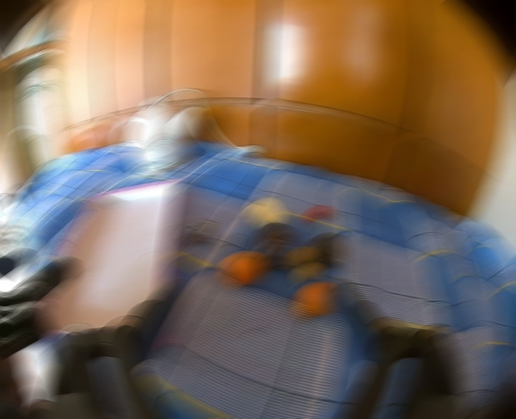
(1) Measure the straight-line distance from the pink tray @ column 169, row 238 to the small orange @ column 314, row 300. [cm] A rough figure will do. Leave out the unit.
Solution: 20
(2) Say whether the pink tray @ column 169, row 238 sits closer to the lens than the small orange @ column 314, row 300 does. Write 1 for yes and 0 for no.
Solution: 0
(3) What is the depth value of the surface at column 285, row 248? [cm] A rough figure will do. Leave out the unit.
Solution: 28
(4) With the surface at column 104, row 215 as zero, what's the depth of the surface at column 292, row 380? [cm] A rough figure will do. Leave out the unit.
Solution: -17
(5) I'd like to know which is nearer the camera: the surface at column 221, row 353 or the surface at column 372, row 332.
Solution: surface at column 372, row 332
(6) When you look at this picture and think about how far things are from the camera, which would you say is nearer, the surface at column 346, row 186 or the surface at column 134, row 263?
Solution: surface at column 134, row 263
